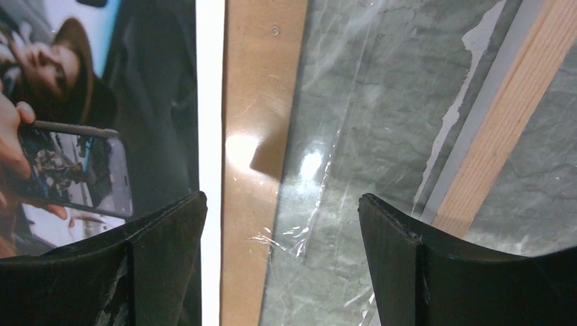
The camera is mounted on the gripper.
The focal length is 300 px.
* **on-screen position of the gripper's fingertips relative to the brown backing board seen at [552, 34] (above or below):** below
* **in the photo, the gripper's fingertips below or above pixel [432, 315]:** above
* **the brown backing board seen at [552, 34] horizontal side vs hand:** right
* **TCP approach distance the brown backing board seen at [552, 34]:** 3.1 cm
